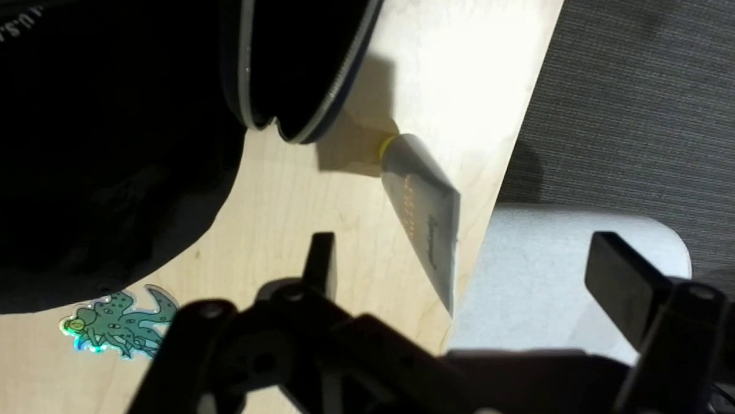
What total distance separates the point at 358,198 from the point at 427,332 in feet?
0.40

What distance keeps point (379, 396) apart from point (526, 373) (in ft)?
0.10

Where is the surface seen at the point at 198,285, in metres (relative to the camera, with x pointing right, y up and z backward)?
(-0.109, -0.051, -0.303)

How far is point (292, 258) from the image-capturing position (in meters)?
0.30

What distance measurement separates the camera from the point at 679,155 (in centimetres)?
117.3

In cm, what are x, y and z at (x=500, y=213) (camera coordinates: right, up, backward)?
(19.0, -0.9, -66.7)

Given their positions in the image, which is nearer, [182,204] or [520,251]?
[182,204]

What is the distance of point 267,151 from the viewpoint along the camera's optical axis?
0.27 metres

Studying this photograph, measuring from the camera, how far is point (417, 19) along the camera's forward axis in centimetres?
25.1

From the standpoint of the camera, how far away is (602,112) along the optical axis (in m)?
1.09

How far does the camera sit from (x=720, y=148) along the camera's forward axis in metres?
1.18

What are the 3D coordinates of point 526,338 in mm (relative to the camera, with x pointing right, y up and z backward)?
(256, -212, -746)

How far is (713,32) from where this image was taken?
104.1 cm

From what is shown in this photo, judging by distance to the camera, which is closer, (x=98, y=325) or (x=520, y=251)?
(x=98, y=325)

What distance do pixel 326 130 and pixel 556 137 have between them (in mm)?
1056

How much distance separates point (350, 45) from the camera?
14.0cm

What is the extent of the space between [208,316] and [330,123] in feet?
0.28

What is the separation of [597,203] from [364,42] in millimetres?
1220

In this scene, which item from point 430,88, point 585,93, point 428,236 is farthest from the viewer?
point 585,93

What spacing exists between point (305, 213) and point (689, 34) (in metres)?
1.14

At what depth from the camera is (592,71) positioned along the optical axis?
3.436 ft

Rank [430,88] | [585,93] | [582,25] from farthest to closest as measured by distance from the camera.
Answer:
[585,93] → [582,25] → [430,88]

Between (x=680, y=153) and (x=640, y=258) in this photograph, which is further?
(x=680, y=153)
